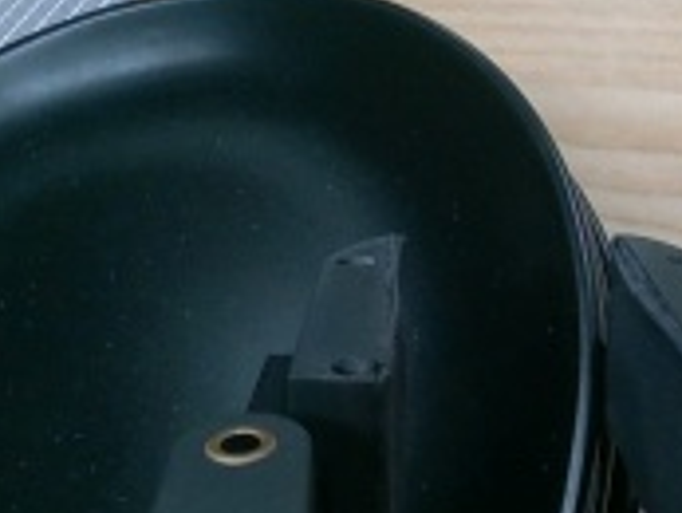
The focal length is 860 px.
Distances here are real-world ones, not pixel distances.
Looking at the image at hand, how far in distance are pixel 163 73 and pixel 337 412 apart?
0.500 ft

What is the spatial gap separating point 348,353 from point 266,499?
18 millimetres

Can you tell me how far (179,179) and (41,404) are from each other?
5.7cm

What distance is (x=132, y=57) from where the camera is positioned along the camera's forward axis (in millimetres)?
211

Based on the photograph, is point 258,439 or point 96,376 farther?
point 96,376

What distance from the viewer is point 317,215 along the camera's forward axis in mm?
182

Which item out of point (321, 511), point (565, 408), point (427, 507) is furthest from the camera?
point (427, 507)

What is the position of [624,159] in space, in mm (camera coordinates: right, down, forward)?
(63, -22, 185)

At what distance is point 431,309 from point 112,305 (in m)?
0.078

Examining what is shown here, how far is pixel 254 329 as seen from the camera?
0.581 feet

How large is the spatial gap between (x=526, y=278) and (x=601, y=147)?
80 millimetres

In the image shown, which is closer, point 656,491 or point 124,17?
point 656,491

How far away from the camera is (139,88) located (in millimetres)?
211

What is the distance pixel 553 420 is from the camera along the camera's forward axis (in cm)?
9.8

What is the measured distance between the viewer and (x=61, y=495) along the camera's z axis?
0.569 feet

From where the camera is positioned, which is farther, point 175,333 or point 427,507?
point 175,333

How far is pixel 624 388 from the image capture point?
0.088 meters

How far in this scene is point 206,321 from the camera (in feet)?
0.600

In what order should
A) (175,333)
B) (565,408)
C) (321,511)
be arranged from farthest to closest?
1. (175,333)
2. (565,408)
3. (321,511)

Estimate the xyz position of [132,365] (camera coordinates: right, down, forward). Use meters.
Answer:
(-0.043, 0.023, 0.184)

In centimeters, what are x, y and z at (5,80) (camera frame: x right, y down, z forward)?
(-8.1, -4.3, 21.9)

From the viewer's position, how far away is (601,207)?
0.180 meters
